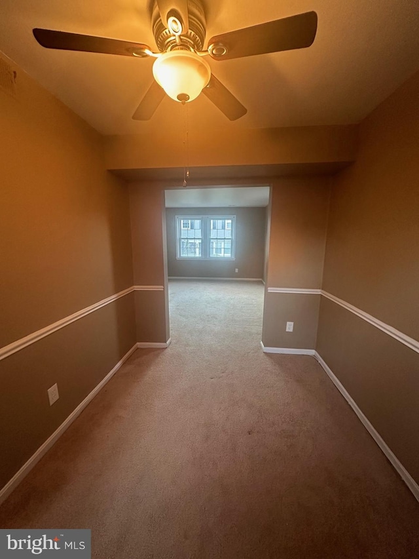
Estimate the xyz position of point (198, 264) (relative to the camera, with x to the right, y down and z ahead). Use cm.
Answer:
(-39, -51, 704)

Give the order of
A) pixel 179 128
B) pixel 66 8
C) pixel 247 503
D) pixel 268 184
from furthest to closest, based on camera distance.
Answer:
pixel 268 184
pixel 179 128
pixel 247 503
pixel 66 8

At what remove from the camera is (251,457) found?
139 cm

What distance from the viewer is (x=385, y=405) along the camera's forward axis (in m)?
1.42

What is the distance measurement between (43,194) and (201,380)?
6.70ft

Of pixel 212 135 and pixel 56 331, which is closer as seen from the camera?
pixel 56 331

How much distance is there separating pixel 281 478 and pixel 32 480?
1.50 meters

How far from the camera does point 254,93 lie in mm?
1421

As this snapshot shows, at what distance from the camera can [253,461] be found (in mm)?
1366

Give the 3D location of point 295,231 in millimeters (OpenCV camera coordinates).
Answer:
(988, -549, 2385)

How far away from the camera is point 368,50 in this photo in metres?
1.09

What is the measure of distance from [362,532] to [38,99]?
3.02 meters

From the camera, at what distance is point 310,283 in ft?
8.09

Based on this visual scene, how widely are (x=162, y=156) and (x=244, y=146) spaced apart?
0.77 m

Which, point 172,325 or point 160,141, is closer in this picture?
point 160,141

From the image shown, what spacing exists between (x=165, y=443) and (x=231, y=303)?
3310mm

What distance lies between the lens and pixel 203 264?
701 centimetres

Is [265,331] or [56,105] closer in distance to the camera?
[56,105]

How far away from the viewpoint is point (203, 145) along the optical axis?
192cm

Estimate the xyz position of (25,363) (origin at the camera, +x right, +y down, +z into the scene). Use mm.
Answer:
(-1119, 510, 1266)

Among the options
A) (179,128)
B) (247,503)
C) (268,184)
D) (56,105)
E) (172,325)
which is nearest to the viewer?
(247,503)

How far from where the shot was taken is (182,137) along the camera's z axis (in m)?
1.93

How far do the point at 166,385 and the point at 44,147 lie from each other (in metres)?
2.15
